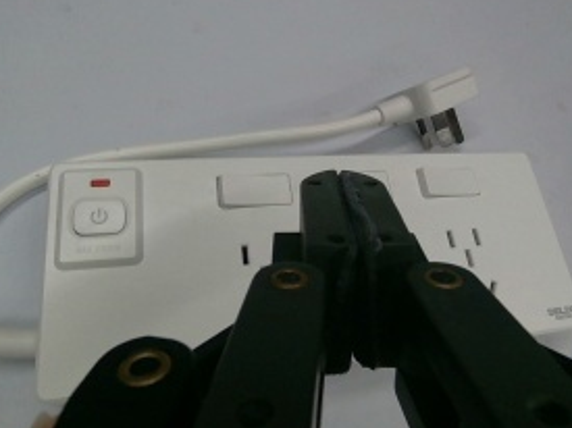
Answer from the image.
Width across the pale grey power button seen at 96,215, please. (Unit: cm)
That'd be about 1.2cm.

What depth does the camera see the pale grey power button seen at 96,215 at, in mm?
Close to 163mm.

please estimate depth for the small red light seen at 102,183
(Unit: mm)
The small red light seen at 102,183 sits about 169mm away.

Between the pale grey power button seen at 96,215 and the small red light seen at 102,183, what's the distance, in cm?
~1.3cm

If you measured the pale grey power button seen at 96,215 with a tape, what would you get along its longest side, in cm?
It's 1.8cm long.

